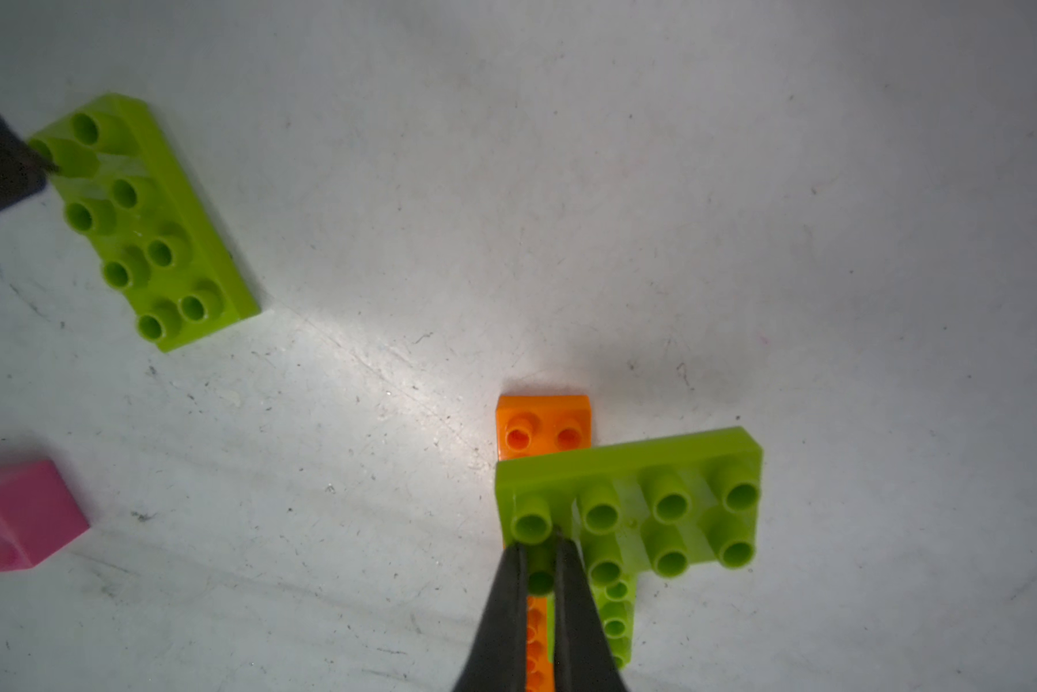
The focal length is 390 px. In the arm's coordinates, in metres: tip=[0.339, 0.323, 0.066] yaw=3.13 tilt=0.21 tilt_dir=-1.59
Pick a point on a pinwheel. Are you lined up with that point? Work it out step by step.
Pinwheel: at (628, 479)
Where the gripper would land: (545, 568)
Offset right in the picture: about 0.020 m
Offset up in the picture: about 0.021 m
Picture right, in the arm's axes = (cos(yaw), sin(yaw)) = (cos(3.13), sin(3.13)) = (-1.000, 0.012)
Picture up, in the arm's axes = (-sin(yaw), cos(yaw)) = (-0.012, -1.000)
Move = offset right * picture right + offset up * picture up = 0.020 * (-1.000, 0.012) + 0.021 * (-0.012, -1.000) = (-0.020, -0.021) m
Target = tip + move = (0.339, 0.323) + (-0.020, -0.021) = (0.319, 0.302) m
Length of the move = sqrt((-0.020)^2 + (-0.021)^2) = 0.029 m
Lined up (within 0.02 m)? 0.029 >= 0.02, so no
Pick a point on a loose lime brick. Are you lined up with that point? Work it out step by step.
Loose lime brick: at (150, 221)
Where the gripper would land: (545, 568)
Offset right in the picture: about -0.117 m
Offset up in the picture: about 0.077 m
Picture right, in the arm's axes = (cos(yaw), sin(yaw)) = (cos(3.13), sin(3.13)) = (-1.000, 0.012)
Picture up, in the arm's axes = (-sin(yaw), cos(yaw)) = (-0.012, -1.000)
Move = offset right * picture right + offset up * picture up = -0.117 * (-1.000, 0.012) + 0.077 * (-0.012, -1.000) = (0.116, -0.078) m
Target = tip + move = (0.339, 0.323) + (0.116, -0.078) = (0.455, 0.245) m
Length of the move = sqrt(0.116^2 + (-0.078)^2) = 0.140 m
Lined up (within 0.02 m)? 0.140 >= 0.02, so no
